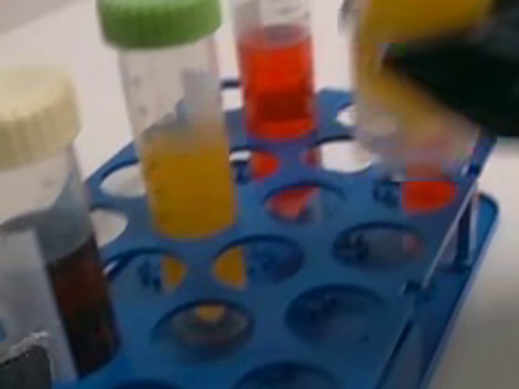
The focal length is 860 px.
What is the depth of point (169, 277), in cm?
25.8
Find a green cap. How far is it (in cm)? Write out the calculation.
Location: (165, 9)
Edge pixels: (99, 20), (218, 0)
Size in pixels = sqrt((218 - 99)^2 + (20 - 0)^2) = 121 px
Real size ≈ 3.3 cm
Depth = focal length * real size / size in pixels = 860 * 3.3 / 121 = 23.5 cm
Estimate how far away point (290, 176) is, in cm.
28.9
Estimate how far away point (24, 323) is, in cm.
21.3
